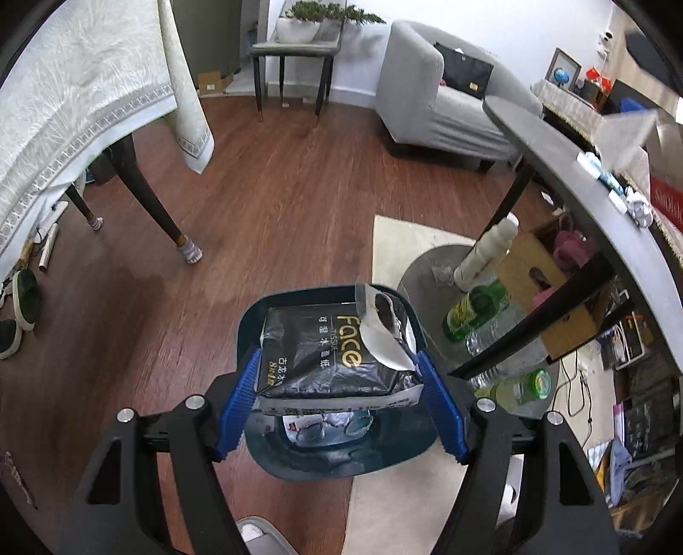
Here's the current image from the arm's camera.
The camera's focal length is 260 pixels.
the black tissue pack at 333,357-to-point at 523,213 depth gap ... 94.2 cm
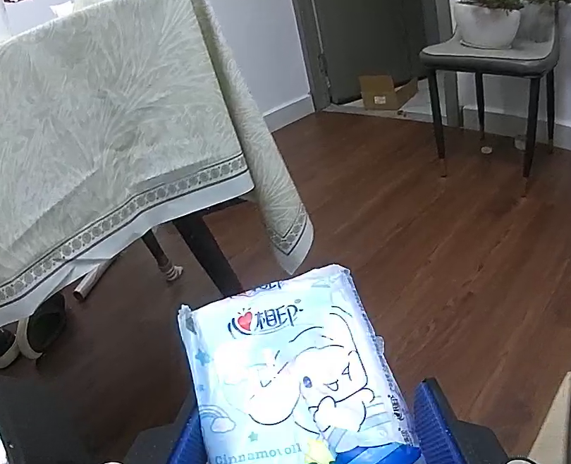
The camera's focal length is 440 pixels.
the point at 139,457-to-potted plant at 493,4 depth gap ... 95.4 cm
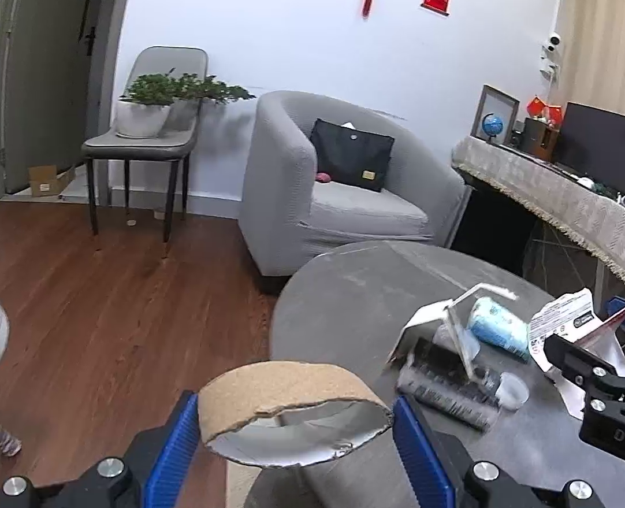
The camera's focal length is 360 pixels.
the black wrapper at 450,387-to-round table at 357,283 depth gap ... 13.6 cm
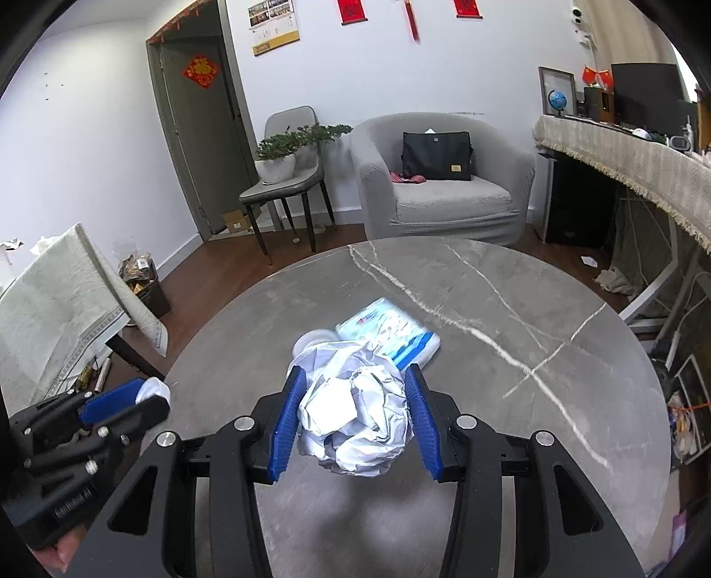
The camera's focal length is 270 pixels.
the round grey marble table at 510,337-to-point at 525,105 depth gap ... 77.9 cm
